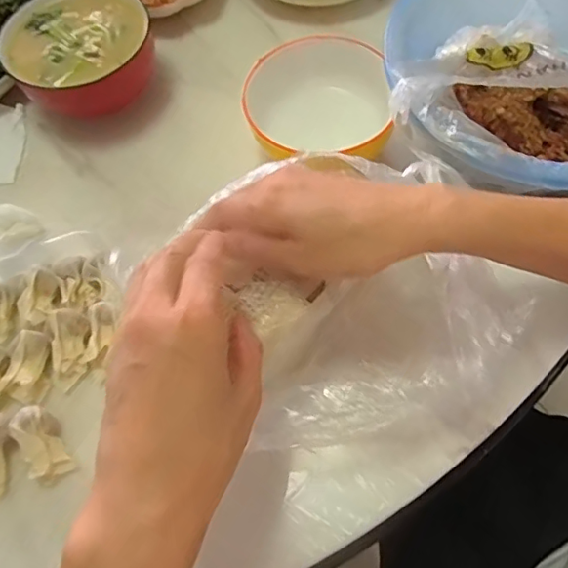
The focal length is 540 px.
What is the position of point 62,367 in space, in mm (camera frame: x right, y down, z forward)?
(-151, 57, 386)

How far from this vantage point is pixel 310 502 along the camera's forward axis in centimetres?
35.0

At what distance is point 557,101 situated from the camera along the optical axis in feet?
1.37

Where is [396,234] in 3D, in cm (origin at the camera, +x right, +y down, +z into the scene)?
(6.0, -2.6, 28.4)

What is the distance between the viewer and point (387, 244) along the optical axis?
0.28 m

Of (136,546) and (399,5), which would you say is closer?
(136,546)

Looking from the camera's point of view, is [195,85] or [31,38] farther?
[195,85]

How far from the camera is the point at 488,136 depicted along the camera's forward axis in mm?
367

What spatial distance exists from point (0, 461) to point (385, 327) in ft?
0.88

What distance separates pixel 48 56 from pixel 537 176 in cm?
39.9

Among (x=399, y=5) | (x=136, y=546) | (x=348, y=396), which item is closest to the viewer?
(x=136, y=546)

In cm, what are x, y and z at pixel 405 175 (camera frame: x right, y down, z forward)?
(8.0, -7.1, 34.6)

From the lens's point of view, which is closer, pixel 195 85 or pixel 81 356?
pixel 81 356

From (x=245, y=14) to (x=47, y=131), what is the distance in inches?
9.08

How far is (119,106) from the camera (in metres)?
0.50

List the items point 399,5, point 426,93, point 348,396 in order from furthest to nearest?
point 399,5
point 426,93
point 348,396

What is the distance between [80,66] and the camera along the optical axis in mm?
447

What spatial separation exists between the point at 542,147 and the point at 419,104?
116mm

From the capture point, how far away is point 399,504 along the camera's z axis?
13.53 inches

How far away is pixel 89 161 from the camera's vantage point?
1.578 feet

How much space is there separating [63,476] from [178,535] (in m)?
0.17

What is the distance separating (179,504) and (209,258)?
4.52 inches

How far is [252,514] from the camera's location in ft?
1.17
